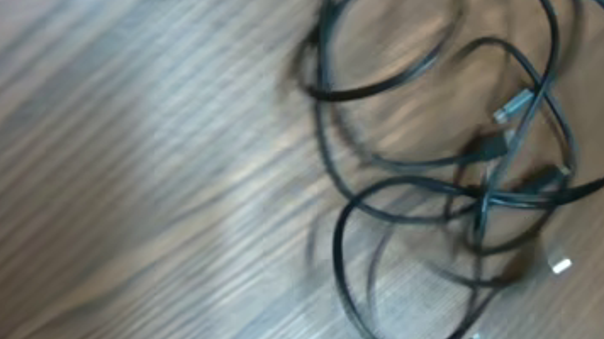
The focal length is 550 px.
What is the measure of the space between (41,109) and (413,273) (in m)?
0.216

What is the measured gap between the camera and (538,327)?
36.4 centimetres

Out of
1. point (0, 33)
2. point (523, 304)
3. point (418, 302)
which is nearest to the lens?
point (0, 33)

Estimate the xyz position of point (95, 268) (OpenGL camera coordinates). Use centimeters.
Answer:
(-9.8, -4.8, -27.9)

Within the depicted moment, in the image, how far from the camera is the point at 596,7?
1.156 feet

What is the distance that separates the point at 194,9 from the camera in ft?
0.920

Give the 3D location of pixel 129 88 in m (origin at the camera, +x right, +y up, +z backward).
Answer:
(-0.081, 0.038, -0.276)

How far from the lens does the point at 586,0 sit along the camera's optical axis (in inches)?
13.75

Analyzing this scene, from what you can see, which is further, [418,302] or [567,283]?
[567,283]

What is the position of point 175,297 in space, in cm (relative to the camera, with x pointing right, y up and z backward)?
(-6.4, -6.6, -29.1)

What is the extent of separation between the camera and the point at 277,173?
0.300 m

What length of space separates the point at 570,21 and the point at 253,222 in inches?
9.60

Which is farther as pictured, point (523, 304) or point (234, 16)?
point (523, 304)

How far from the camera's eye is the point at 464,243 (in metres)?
0.340

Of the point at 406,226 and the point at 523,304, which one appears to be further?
the point at 523,304

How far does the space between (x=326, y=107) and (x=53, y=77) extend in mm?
132

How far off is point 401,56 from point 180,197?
0.144m

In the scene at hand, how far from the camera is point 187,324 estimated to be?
29.4 centimetres

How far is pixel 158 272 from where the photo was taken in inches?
11.32

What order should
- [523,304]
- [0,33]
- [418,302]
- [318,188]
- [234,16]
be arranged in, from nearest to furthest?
[0,33] → [234,16] → [318,188] → [418,302] → [523,304]

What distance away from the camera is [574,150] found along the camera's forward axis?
14.02 inches

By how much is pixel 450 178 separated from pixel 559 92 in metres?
0.099

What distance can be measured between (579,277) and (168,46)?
0.309 meters
